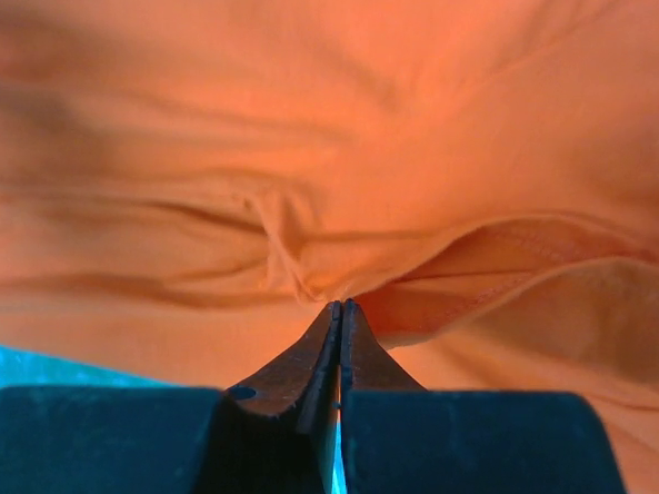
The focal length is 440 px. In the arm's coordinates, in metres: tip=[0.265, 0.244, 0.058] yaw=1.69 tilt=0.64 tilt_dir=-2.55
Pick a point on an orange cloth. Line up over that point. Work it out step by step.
Orange cloth: at (479, 167)
Going straight down, the gripper lands at: (368, 286)
Offset right in the picture ~ 0.038 m
Offset up in the picture ~ 0.046 m
Picture right, in the arm's axes = (cos(yaw), sin(yaw)) = (cos(1.69), sin(1.69)) = (-0.119, 0.993)
Picture up, in the arm's axes = (-sin(yaw), cos(yaw)) = (-0.993, -0.119)
Move = offset right * picture right + offset up * picture up = 0.038 * (-0.119, 0.993) + 0.046 * (-0.993, -0.119) = (-0.050, 0.032) m
Target = tip + move = (0.265, 0.244) + (-0.050, 0.032) = (0.215, 0.276) m
Distance to move = sqrt((-0.050)**2 + 0.032**2) = 0.059 m
Lined up before moving (within 0.02 m)? 0.059 >= 0.02, so no
